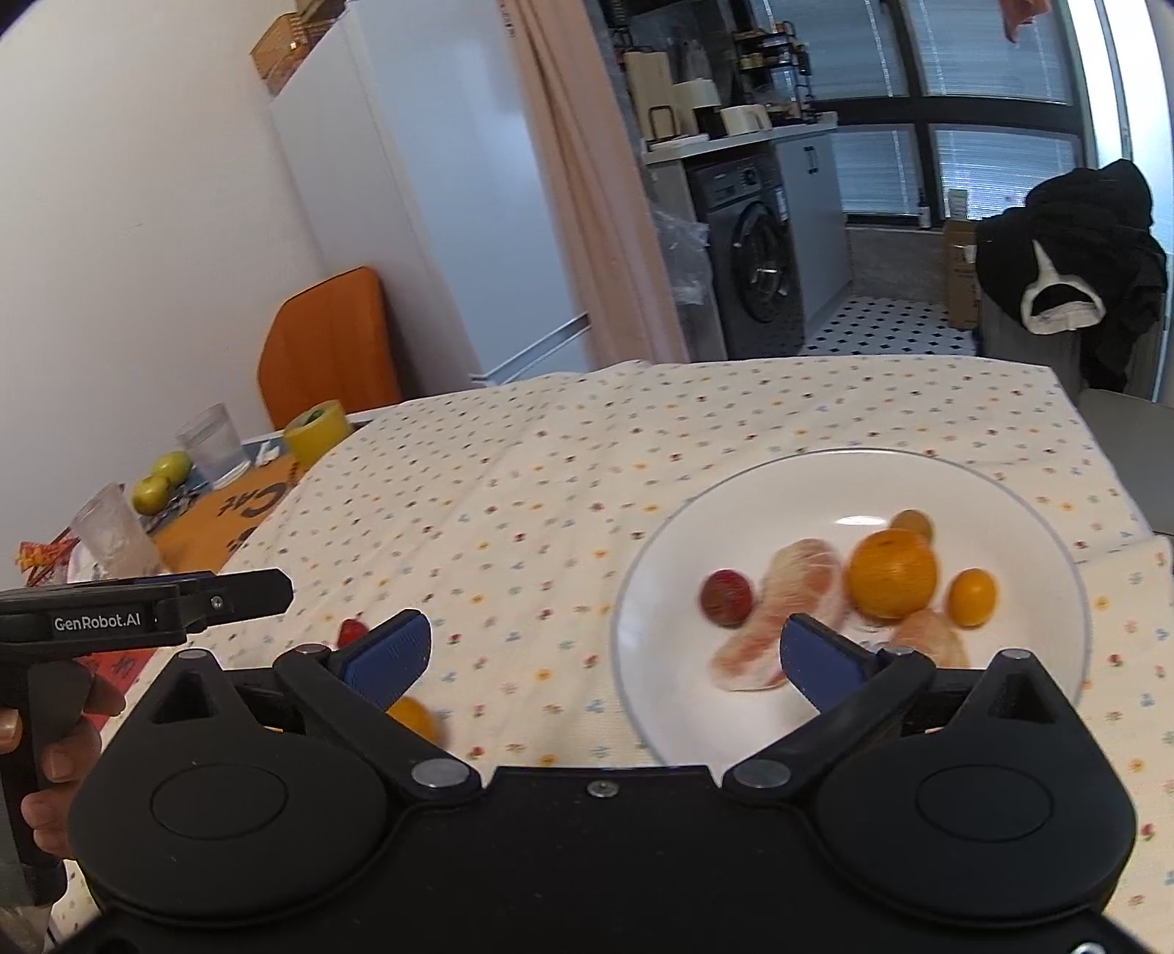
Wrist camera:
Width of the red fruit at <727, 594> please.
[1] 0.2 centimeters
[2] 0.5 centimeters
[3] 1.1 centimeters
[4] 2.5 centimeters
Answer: [4] 2.5 centimeters
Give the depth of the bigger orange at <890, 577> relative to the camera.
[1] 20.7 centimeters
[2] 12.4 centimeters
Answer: [1] 20.7 centimeters
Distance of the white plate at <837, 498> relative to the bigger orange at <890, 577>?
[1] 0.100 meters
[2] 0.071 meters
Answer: [2] 0.071 meters
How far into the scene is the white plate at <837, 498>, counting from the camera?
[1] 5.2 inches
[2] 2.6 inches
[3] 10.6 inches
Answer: [3] 10.6 inches
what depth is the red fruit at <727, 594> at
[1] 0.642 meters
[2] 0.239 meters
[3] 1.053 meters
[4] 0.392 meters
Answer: [2] 0.239 meters
